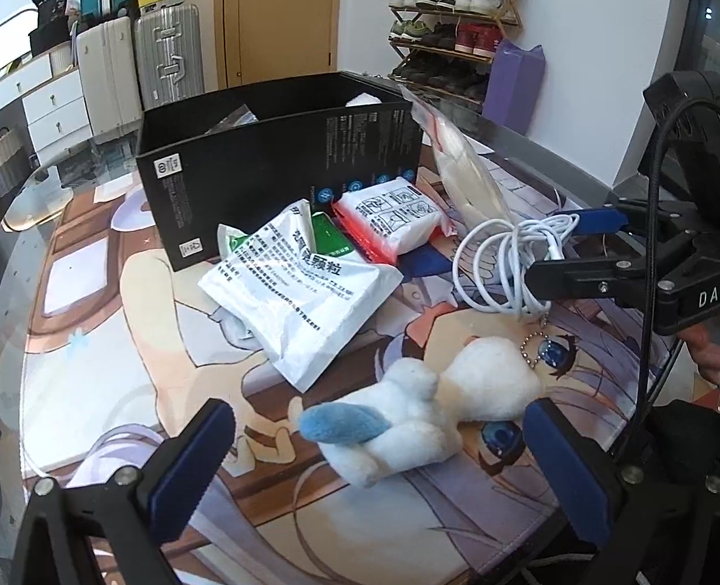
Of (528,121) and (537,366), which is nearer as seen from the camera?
(537,366)

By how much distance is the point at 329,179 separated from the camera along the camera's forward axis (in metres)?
0.200

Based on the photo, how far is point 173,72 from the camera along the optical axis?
1283 millimetres

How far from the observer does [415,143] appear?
0.706ft

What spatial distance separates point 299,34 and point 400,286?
2.595m

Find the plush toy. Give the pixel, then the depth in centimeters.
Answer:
[427, 410], 10.4 centimeters

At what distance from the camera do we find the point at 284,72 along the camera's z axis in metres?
2.105

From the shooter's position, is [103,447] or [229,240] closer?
[103,447]

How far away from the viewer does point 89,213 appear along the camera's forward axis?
0.231 meters

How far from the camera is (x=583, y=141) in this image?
3.977ft

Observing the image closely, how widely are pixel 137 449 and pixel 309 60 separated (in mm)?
2732

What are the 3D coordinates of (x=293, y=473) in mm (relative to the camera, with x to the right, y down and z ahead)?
(-25, 65, 111)

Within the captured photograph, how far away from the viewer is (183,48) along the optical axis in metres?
1.227

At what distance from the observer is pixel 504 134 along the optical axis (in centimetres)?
39.9

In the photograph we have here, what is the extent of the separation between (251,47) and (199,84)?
0.707 meters

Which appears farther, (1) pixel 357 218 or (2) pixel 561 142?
(2) pixel 561 142

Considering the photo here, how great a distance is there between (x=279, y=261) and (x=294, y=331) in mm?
35

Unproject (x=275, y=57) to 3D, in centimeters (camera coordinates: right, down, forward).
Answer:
(-62.0, -166.2, 198.3)
